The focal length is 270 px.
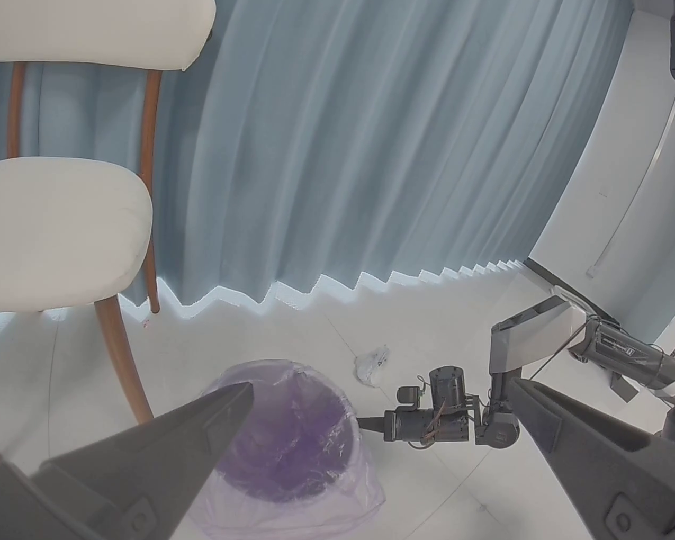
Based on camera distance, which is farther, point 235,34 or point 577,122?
point 577,122

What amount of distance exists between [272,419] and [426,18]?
1058 mm

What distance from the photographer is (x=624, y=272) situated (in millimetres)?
1522

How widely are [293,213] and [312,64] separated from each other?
423mm

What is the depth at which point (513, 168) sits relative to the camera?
3.929ft

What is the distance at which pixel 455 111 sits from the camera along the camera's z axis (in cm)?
81.2

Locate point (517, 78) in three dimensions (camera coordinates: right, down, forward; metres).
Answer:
(0.728, -0.795, 0.828)

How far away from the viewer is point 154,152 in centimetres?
51.6

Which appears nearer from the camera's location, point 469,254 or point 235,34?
point 235,34

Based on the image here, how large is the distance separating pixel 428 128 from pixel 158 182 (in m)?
0.845

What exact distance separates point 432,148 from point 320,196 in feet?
1.514

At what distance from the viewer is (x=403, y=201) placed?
1.008 meters

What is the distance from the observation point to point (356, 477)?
0.330 m

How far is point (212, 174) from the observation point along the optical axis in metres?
0.601

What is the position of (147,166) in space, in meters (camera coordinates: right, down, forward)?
(-0.394, -0.203, 0.487)

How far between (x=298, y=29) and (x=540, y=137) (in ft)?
4.624

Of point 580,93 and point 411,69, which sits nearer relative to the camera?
point 411,69

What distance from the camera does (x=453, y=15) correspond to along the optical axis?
1.867 feet

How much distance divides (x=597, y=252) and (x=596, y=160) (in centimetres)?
79.4

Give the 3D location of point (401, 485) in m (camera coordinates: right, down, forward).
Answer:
(0.128, 0.490, 0.519)

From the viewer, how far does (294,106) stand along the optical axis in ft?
1.846

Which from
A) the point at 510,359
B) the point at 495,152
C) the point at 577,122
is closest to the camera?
the point at 510,359

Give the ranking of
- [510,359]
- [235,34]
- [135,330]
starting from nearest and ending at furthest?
1. [510,359]
2. [235,34]
3. [135,330]
